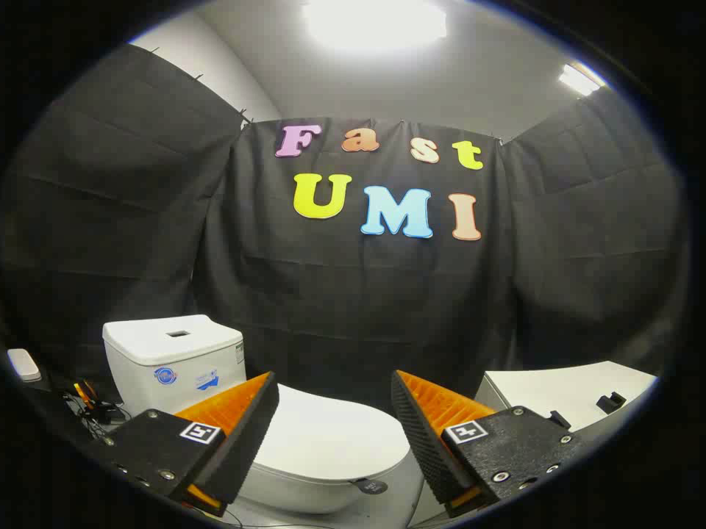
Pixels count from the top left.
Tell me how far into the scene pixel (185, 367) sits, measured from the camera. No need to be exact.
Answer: 33 cm
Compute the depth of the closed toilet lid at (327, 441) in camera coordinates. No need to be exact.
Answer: 36 cm
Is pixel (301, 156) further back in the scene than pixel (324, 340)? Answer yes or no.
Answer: Yes
